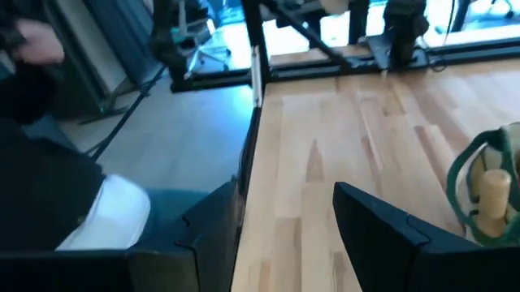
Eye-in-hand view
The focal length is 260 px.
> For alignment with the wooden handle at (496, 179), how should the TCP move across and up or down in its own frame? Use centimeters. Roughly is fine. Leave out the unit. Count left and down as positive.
(-20, 6)
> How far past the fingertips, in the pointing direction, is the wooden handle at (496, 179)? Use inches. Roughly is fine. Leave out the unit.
5
